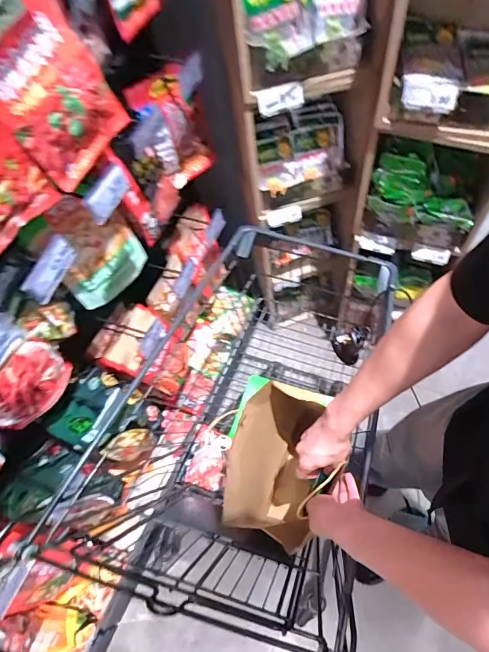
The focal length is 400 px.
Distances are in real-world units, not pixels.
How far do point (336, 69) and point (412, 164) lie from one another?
0.252m

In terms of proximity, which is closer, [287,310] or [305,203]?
[305,203]

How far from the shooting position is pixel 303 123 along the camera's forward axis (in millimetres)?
1053

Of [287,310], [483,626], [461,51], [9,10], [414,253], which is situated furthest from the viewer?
[287,310]

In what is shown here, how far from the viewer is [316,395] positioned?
1.019 m

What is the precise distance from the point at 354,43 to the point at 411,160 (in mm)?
253

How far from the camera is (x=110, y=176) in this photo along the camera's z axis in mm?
774

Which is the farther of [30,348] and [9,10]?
[30,348]

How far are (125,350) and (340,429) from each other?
66.5 centimetres

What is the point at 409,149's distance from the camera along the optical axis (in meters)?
0.926

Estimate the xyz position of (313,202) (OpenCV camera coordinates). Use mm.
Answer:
(211, -304, 1122)

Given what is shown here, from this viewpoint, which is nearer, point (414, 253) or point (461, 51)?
point (461, 51)

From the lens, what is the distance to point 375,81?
0.899m

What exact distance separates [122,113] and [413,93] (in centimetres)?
48.9

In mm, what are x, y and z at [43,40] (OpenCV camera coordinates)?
(-238, -349, 652)

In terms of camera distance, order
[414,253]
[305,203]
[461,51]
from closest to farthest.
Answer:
1. [461,51]
2. [414,253]
3. [305,203]

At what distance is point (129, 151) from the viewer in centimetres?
89.7

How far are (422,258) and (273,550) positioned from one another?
798 millimetres

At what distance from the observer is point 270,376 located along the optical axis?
1.080 m

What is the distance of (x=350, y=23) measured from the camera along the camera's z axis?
0.815 metres

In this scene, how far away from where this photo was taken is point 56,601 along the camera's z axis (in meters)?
1.005

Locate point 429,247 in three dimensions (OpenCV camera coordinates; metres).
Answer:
(0.486, -0.180, 0.989)

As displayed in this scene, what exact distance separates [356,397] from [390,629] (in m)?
0.959
